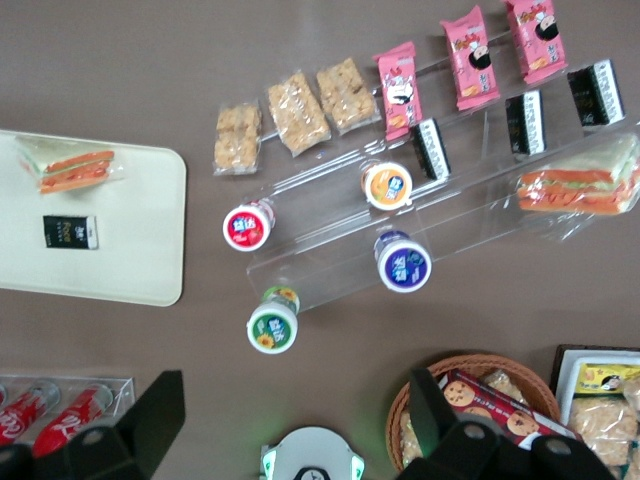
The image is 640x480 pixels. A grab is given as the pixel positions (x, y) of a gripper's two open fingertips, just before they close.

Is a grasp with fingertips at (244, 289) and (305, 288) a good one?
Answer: No

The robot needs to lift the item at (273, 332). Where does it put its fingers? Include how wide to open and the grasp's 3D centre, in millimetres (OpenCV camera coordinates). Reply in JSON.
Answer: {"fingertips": [[245, 310], [305, 330]], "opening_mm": 76, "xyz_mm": [-58, 95, 457]}

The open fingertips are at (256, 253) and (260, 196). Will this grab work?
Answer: Yes

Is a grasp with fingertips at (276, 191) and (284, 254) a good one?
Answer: No

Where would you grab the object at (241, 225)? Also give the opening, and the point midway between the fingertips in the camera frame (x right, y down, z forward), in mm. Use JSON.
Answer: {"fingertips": [[232, 202], [270, 247]], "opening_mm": 75, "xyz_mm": [-94, -20, 496]}

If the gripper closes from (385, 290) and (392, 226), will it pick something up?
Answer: Yes

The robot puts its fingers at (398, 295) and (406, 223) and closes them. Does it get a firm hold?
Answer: Yes

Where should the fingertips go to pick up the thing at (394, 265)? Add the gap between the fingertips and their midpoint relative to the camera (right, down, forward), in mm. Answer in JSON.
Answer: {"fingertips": [[372, 278], [429, 240]], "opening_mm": 77, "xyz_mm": [86, 22, 438]}

